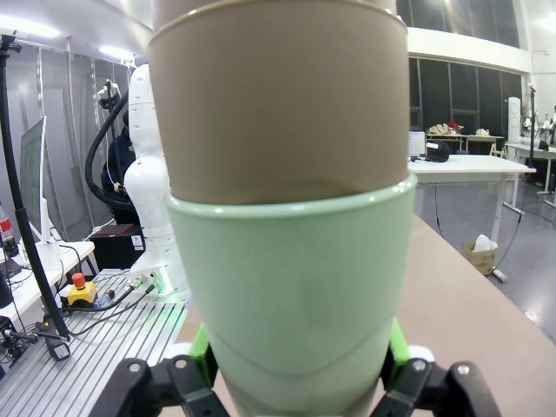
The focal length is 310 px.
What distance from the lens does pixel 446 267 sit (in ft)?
1.99

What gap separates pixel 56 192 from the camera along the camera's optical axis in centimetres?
319.8

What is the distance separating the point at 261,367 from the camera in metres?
0.08

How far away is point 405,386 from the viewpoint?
3.07 inches

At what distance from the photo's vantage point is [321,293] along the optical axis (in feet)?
0.23

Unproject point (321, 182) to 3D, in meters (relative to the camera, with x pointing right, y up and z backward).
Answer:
(0.009, 0.008, -0.062)

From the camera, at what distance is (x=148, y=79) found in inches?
26.66

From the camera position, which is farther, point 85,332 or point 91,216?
point 91,216

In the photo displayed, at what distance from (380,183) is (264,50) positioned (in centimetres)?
3.7

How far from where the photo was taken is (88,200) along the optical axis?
3952 mm

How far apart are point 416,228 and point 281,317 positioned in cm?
86.5

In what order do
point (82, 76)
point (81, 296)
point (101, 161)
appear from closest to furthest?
point (81, 296)
point (82, 76)
point (101, 161)

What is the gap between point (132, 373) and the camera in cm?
7.9

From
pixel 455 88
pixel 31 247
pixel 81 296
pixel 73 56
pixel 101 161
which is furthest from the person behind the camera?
pixel 455 88

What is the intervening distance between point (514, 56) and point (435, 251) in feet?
24.73

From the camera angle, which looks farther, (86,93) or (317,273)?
(86,93)

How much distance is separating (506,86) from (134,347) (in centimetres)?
813.3

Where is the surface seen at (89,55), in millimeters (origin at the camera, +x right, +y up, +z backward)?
(-2734, 2433, -3473)

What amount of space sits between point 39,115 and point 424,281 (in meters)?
4.00

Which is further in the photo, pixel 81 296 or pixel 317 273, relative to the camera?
pixel 81 296

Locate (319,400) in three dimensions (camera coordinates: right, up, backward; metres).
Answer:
(0.013, -0.056, -0.086)

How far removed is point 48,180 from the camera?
2984 millimetres

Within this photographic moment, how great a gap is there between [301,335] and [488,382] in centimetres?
40.6
